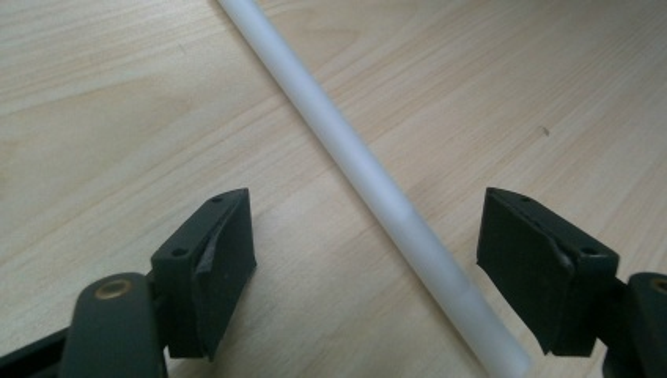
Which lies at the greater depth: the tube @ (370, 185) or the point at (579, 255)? The tube @ (370, 185)
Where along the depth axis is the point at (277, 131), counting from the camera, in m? 0.127 meters
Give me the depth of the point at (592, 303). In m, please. 0.066 meters
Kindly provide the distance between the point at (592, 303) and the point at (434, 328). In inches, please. 2.0 inches
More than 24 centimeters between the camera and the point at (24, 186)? No
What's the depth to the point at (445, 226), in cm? 12.4 centimeters
